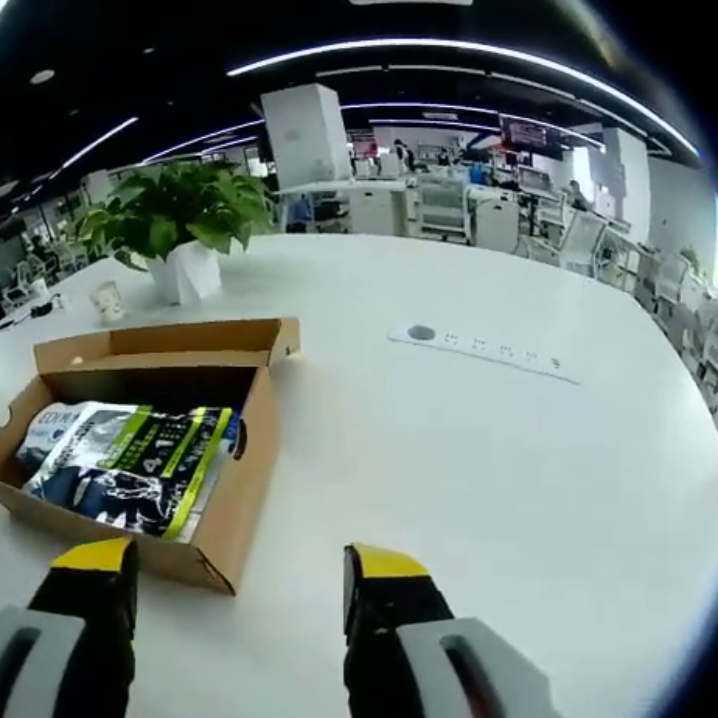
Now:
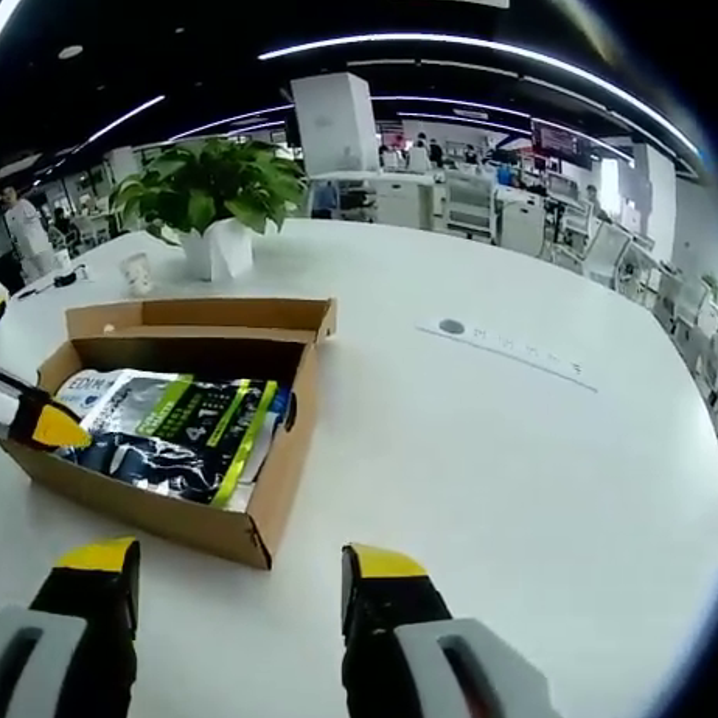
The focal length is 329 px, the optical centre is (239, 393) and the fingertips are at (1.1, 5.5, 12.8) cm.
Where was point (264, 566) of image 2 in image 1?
[228, 592]
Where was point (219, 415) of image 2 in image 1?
[175, 445]
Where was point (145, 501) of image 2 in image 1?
[105, 533]
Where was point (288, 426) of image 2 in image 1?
[238, 454]
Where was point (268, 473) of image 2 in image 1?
[214, 503]
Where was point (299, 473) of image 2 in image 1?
[260, 496]
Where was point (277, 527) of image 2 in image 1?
[238, 551]
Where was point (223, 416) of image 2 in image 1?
[178, 445]
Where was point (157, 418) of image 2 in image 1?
[117, 451]
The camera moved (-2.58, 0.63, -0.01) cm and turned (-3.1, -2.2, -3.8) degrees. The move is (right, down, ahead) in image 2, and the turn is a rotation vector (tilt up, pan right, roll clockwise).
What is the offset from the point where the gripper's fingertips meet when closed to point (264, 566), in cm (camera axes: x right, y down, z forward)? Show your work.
Match in image 1: (228, 592)
Lens distortion: too large to triangulate
Estimated depth ≈ 20.3 cm
Right of the camera ≈ 1.7 cm
Down from the camera ≈ 11.9 cm
Offset = (right, down, depth) - fingertips = (1.7, 11.9, 20.3) - (1.1, 5.5, 12.8) = (0.6, 6.4, 7.5) cm
Between the fingers? no
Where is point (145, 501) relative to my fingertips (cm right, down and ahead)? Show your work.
Match in image 1: (105, 533)
Lens distortion: too large to triangulate
Estimated depth ≈ 19.8 cm
Right of the camera ≈ -6.1 cm
Down from the camera ≈ 7.0 cm
Offset = (right, down, depth) - fingertips = (-6.1, 7.0, 19.8) - (1.1, 5.5, 12.8) = (-7.2, 1.5, 7.0) cm
Between the fingers? no
